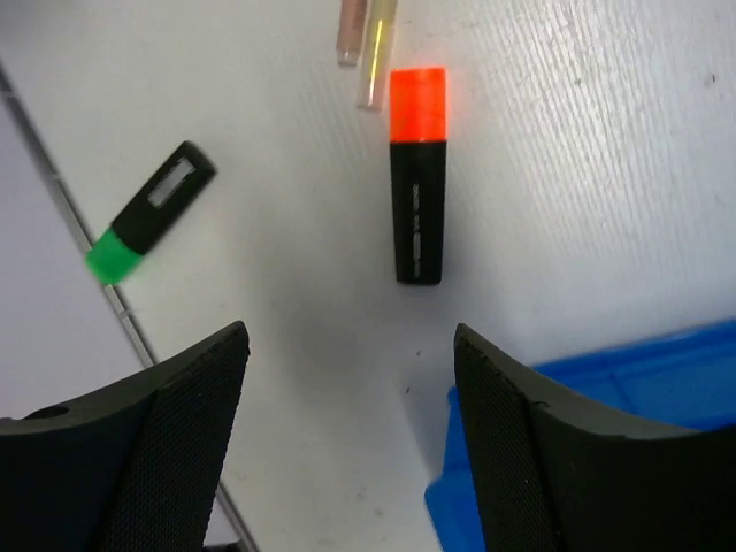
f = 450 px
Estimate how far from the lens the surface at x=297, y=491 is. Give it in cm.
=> 31.3 cm
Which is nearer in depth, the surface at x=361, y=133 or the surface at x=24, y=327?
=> The surface at x=361, y=133
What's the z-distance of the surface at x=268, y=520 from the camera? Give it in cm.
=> 32.9 cm
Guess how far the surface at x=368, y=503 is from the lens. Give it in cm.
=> 30.1 cm
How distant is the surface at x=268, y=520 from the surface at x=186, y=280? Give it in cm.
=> 18.7 cm
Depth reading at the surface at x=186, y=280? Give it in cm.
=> 28.2 cm
